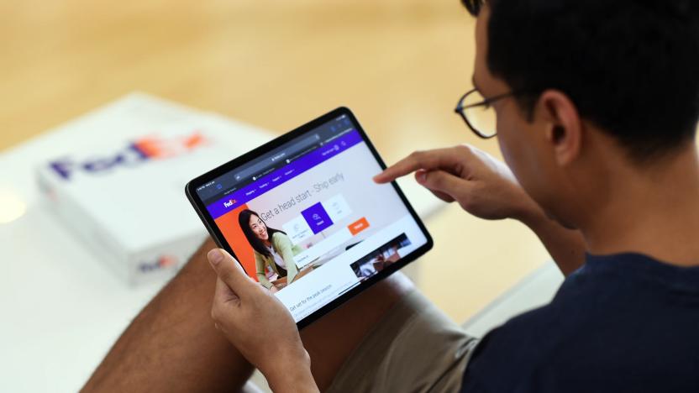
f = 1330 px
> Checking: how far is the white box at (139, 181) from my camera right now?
1.71 metres
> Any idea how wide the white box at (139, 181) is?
0.23 metres
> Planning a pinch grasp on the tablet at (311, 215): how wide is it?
0.24 metres
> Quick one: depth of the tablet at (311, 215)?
1.29 metres
